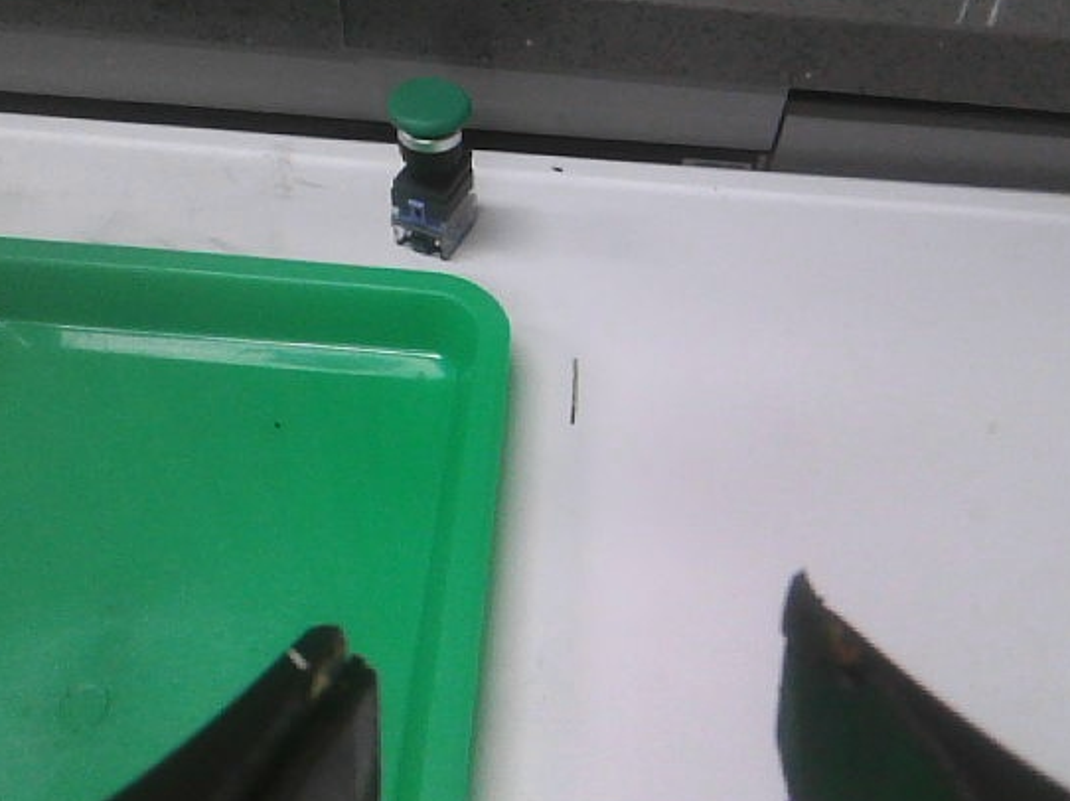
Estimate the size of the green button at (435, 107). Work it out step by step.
Physical size ≈ 3.5 cm
Endpoints: (389, 107), (470, 107)
Apparent size = 470 - 389 = 81 px
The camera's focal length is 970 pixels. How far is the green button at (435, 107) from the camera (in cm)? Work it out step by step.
Distance from the camera = focal length × physical size / apparent size = 970 × 3.5 / 81 = 41.9 cm
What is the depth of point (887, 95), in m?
0.494
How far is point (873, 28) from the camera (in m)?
0.459
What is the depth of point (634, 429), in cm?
41.9
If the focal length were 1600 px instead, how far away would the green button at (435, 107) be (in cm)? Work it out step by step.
Distance from the camera = focal length × physical size / apparent size = 1600 × 3.5 / 81 = 69.1 cm
